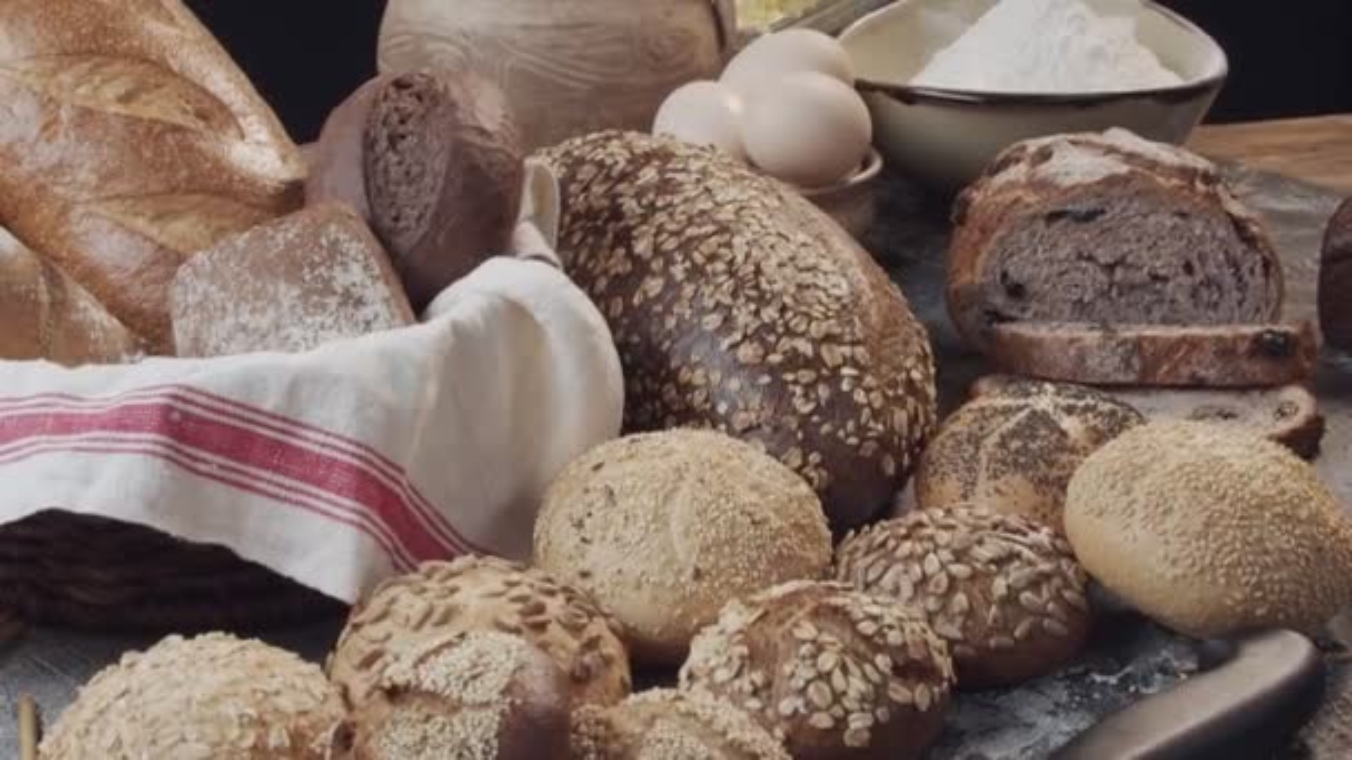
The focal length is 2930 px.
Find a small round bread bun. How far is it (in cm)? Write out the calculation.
Position in the image: (481, 612)
Opposite edges: (348, 621), (617, 630)
Span in pixels = sqrt((617 - 348)^2 + (630 - 621)^2) = 269 px
Real span ≈ 8.3 cm
Distance from the camera = focal length * real span / span in pixels = 2930 * 8.3 / 269 = 90.4 cm
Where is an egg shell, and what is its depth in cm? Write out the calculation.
Position in the image: (808, 130)
Opposite edges: (743, 130), (872, 132)
Span in pixels = sqrt((872 - 743)^2 + (132 - 130)^2) = 129 px
Real span ≈ 5.5 cm
Distance from the camera = focal length * real span / span in pixels = 2930 * 5.5 / 129 = 124.9 cm
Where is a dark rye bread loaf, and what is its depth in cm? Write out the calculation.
Position in the image: (746, 314)
Opposite edges: (563, 145), (910, 465)
Span in pixels = sqrt((910 - 563)^2 + (465 - 145)^2) = 472 px
Real span ≈ 17.3 cm
Distance from the camera = focal length * real span / span in pixels = 2930 * 17.3 / 472 = 107.4 cm
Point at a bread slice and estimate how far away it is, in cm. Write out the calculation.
Position in the image: (1217, 407)
Opposite edges: (977, 381), (1324, 421)
Span in pixels = sqrt((1324 - 977)^2 + (421 - 381)^2) = 349 px
Real span ≈ 13.5 cm
Distance from the camera = focal length * real span / span in pixels = 2930 * 13.5 / 349 = 113.3 cm
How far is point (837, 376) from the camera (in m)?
1.053
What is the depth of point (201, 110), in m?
1.097
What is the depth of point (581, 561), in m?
0.955
